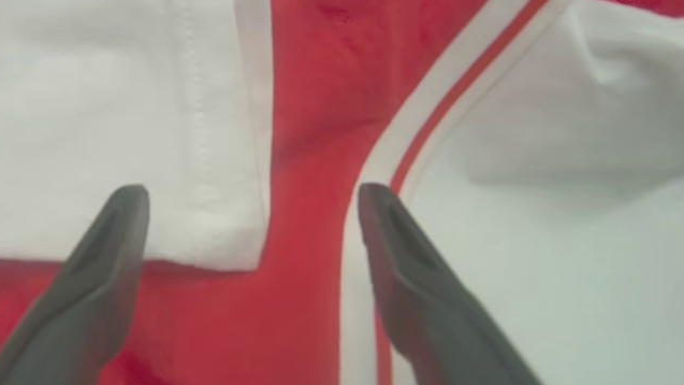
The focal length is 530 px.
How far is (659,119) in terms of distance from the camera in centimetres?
14.5

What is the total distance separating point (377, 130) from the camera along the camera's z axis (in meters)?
0.150

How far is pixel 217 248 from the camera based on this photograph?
12.3 centimetres

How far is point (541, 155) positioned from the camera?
15.5cm

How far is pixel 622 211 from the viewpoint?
167mm

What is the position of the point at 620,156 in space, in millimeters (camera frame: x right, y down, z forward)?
(75, -10, 154)

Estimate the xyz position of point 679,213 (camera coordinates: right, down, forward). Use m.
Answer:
(0.100, 0.006, 0.171)

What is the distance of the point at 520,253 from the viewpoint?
0.155 m

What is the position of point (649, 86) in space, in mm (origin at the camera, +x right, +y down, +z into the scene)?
(75, -26, 139)

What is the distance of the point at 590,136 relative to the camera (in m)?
0.150

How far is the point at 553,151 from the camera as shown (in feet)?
0.505

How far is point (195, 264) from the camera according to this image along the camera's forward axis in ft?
0.399
